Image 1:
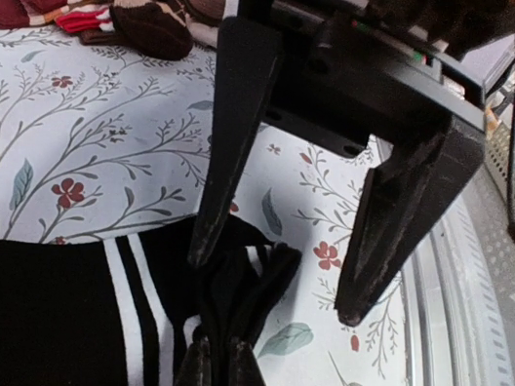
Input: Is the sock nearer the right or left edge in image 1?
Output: left
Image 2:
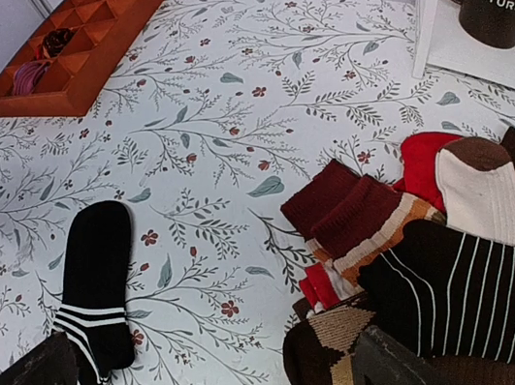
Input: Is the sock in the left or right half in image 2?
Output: right
